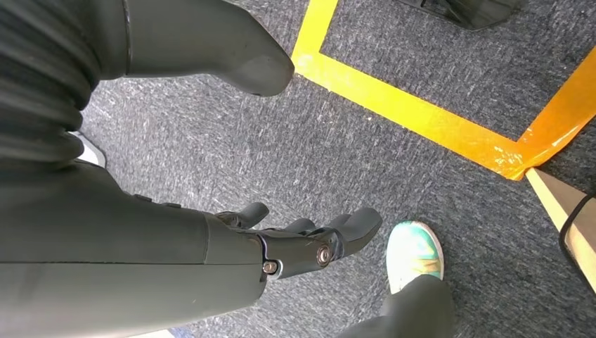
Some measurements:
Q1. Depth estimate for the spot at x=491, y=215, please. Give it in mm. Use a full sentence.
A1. Along the camera's viewing axis, the spot at x=491, y=215 is 485 mm out.

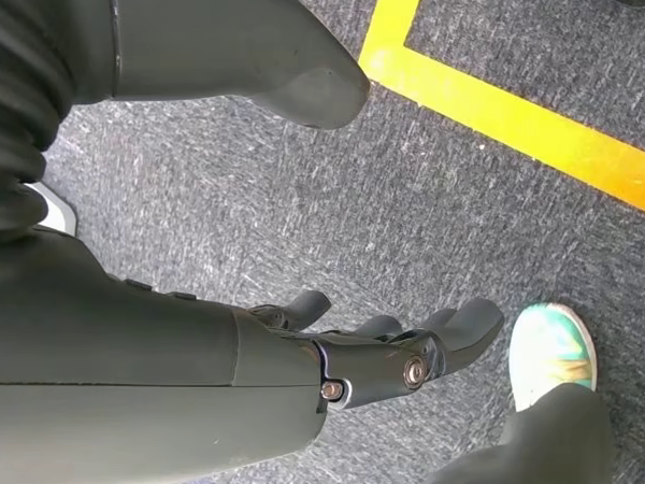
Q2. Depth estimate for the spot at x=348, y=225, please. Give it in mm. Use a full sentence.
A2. Along the camera's viewing axis, the spot at x=348, y=225 is 639 mm out.

